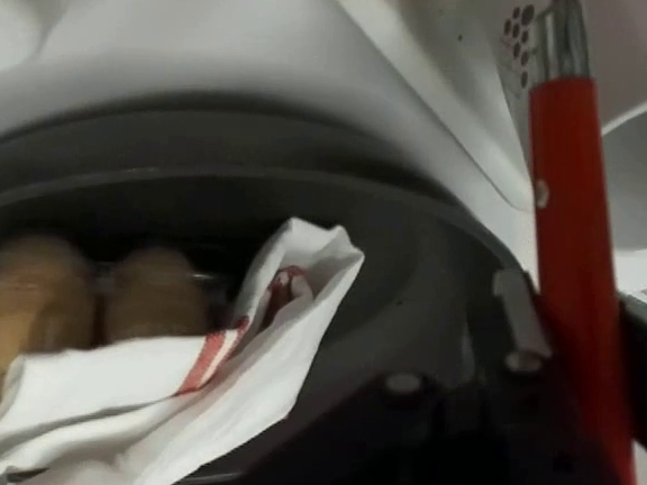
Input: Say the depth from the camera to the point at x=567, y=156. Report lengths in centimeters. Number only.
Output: 15.0
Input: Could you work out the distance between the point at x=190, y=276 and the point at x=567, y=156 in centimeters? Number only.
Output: 24.6
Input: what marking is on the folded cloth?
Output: red stripes
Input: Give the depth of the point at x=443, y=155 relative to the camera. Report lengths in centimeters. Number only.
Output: 36.0
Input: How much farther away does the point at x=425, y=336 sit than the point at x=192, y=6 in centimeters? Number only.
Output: 19.4
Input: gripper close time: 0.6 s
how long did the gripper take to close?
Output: 0.6 s
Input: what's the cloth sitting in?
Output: a dark grey rounded container
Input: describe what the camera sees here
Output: A wrist camera view of a dark grey rounded container with a folded cloth and blurry brown rounded objects in it, plus a red handle with a metallic end on the right.
